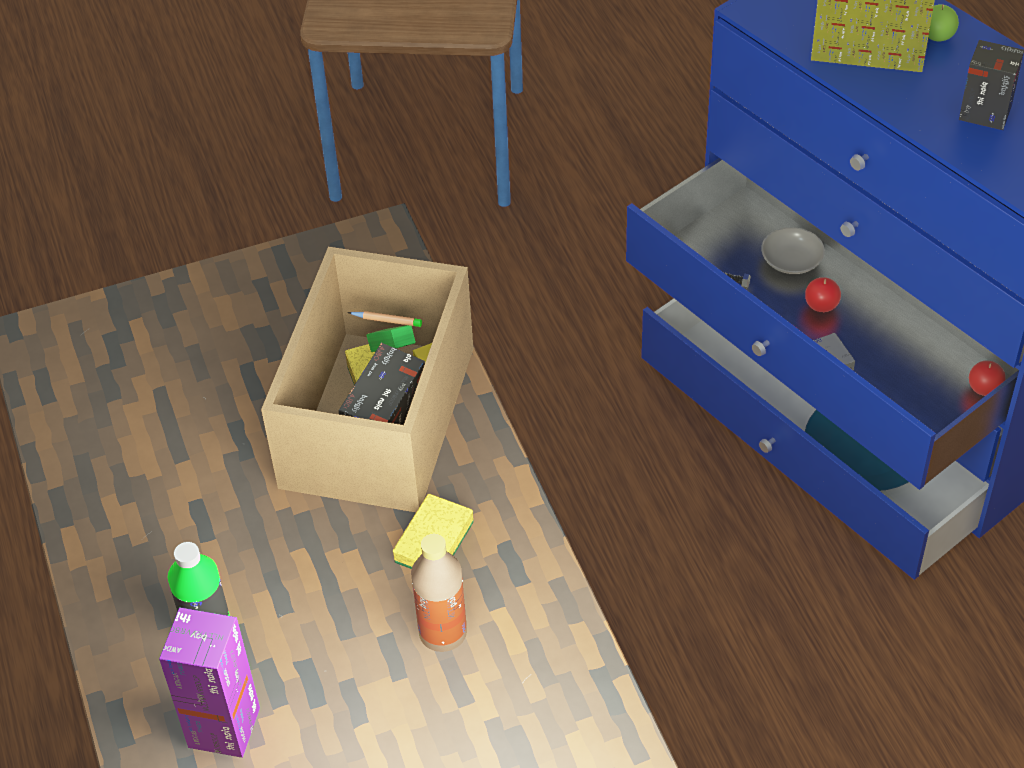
The range from the camera to the pen at (388,318) is two hundred sixty centimetres.
As the crow flies, pixel (74,493) to the box at (210,682) is fifty-one centimetres.
From where the picture was taken, the bottle at (438,596) is about two hundred twenty-nine centimetres away.
Straight-line distance, the bottle at (438,596) to the pen at (388,318): forty-seven centimetres.
Looking through the camera, the box at (210,682) is about two hundred seventeen centimetres away.
The estimated depth of pixel (354,470) from the camera is two hundred forty-nine centimetres.
Ranking pixel (290,147) and pixel (396,298) by depth, the farther comes out as pixel (290,147).
Between pixel (74,493) and pixel (86,747), the one closer to the camera is pixel (74,493).
